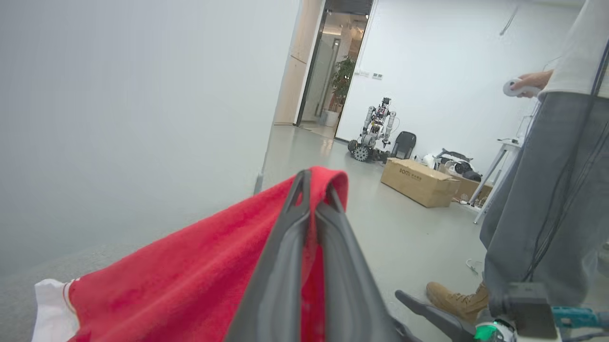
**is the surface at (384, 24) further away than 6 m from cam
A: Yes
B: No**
B

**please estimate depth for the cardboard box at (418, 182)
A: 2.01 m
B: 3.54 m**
A

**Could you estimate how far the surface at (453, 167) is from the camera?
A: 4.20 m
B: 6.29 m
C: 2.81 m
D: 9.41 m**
C

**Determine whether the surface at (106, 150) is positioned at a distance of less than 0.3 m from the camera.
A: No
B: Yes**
A

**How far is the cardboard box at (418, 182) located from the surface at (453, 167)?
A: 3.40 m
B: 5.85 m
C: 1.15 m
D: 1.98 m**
C

